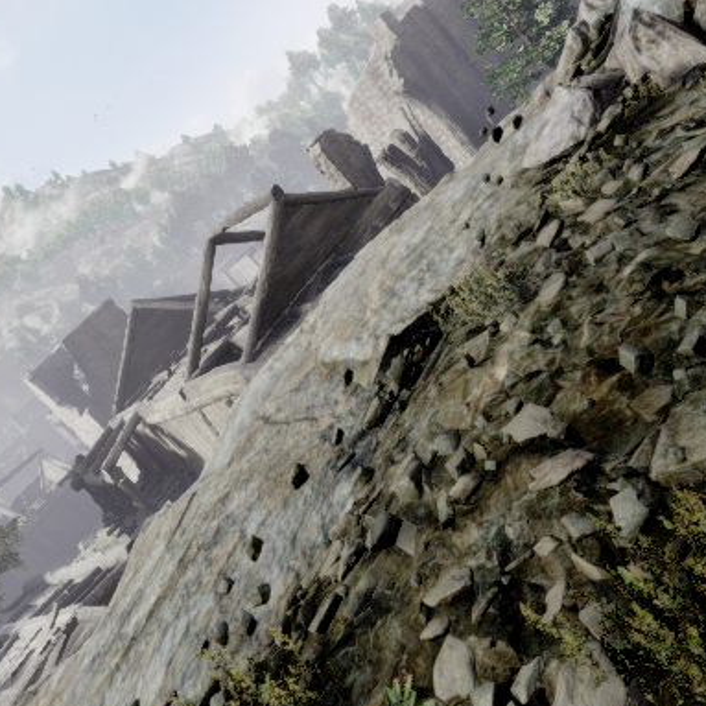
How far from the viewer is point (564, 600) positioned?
145 cm

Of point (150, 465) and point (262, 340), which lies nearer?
point (262, 340)

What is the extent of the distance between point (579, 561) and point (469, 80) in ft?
130

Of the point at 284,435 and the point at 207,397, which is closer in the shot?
the point at 284,435

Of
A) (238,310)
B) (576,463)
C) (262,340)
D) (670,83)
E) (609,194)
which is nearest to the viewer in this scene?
(576,463)

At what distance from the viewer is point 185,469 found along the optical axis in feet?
78.5

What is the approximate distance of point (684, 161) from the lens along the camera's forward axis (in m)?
2.28

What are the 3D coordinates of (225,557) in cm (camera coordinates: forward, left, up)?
(317, 67, -102)

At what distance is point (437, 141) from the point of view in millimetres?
36237

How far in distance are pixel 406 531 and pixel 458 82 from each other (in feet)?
125

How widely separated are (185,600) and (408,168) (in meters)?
26.6

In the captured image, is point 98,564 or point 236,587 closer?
point 236,587

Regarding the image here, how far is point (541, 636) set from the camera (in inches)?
56.3

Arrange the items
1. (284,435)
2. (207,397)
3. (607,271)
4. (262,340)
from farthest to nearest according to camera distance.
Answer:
(207,397) > (262,340) > (284,435) > (607,271)

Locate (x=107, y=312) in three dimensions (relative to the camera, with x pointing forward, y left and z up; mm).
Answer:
(35952, 15525, 2650)

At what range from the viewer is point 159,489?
78.6 feet

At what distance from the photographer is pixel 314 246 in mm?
17735

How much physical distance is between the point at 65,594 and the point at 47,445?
216 ft

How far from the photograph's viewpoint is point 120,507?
2622cm

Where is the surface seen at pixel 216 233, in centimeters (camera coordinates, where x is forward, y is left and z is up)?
(1994, 483, 425)

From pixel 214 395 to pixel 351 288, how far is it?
1331 centimetres

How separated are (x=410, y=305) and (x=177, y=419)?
1864 cm

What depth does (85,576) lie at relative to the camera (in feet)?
64.4
